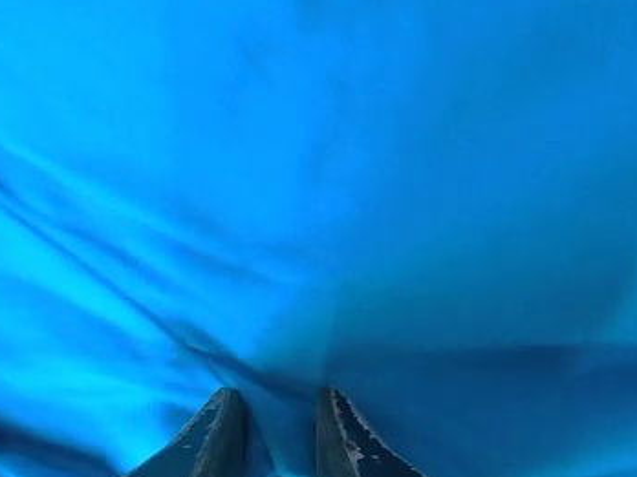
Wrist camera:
Question: Guess how far the surface at x=482, y=313 is from the lens. Answer in a sentence.
Answer: From the lens, the surface at x=482, y=313 is about 12.8 centimetres away.

Question: How far off is the surface at x=370, y=198 from whoever took this picture? Answer in a sentence.
Answer: Looking through the camera, the surface at x=370, y=198 is about 12.9 centimetres away.

Question: Relative to the camera, is the surface at x=271, y=317 farther off than the surface at x=546, y=33?
Answer: yes

